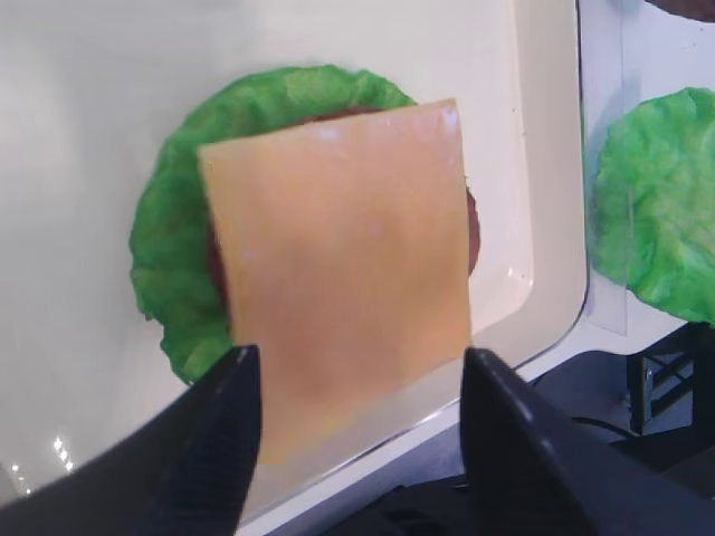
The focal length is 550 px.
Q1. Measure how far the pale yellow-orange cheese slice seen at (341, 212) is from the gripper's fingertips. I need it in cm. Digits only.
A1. 5.0

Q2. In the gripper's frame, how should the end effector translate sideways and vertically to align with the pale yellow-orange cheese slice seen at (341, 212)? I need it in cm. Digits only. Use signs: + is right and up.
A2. -0.6, 2.2

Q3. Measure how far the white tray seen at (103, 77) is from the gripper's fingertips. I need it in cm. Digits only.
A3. 11.6

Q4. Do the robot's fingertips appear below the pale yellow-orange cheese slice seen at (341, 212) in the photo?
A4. yes

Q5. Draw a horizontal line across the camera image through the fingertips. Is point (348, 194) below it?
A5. no

